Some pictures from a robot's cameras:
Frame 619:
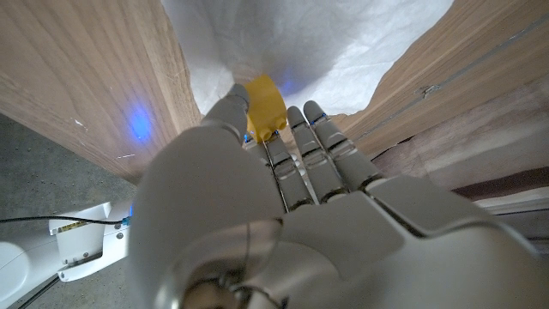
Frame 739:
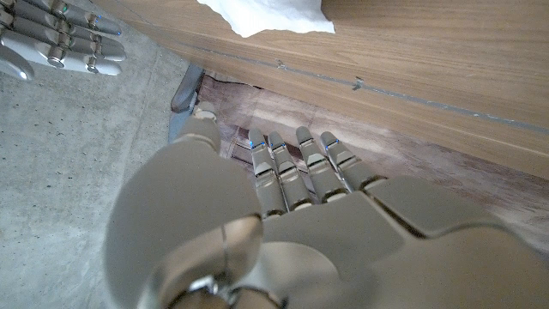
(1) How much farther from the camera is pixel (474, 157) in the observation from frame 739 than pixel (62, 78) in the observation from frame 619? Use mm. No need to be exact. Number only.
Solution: 344
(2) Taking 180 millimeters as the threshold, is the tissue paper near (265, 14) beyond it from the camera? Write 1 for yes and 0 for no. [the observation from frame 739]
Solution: 1
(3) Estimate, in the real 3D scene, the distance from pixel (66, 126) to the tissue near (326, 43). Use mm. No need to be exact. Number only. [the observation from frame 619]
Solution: 229
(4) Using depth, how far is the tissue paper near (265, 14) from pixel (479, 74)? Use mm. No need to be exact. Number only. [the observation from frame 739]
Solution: 250
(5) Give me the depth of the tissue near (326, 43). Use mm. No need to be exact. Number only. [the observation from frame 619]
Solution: 150
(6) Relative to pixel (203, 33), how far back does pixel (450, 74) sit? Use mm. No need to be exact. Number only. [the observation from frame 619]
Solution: 136
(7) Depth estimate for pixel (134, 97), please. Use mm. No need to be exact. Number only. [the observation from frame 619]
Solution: 153
